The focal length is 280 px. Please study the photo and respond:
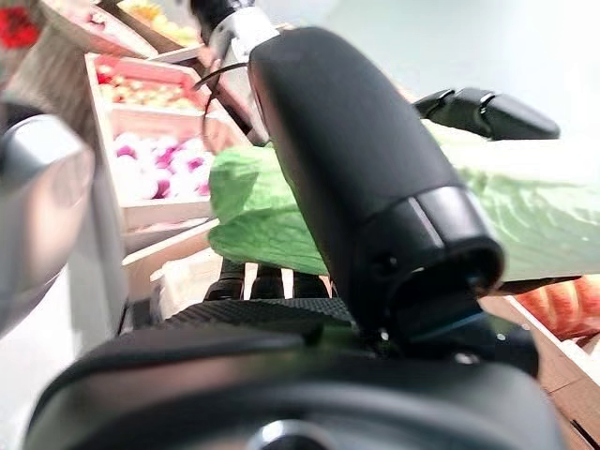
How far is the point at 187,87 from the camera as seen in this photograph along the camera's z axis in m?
1.04
